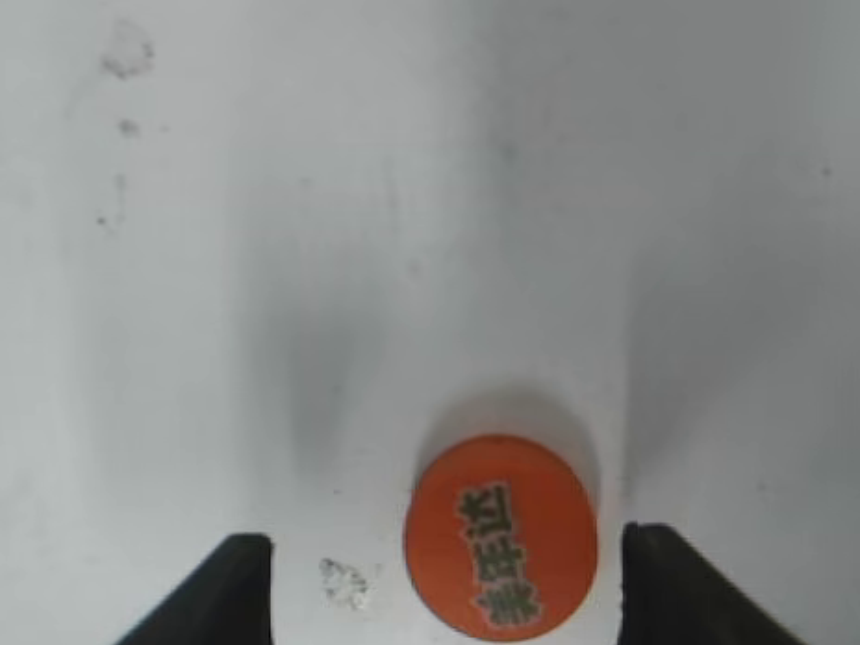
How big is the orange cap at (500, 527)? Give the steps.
Actual size ~ 2.9 cm
Opposite edges: (500, 436), (500, 640)
Apparent size = 640 - 436 = 204 px
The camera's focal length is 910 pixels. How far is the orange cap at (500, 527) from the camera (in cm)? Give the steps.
Distance = focal length * actual size / apparent size = 910 * 2.9 / 204 = 12.9 cm
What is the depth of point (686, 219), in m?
0.128
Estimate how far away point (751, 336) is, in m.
0.131
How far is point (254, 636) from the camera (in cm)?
10.8
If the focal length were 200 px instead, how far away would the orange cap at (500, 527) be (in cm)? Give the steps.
Distance = focal length * actual size / apparent size = 200 * 2.9 / 204 = 2.8 cm
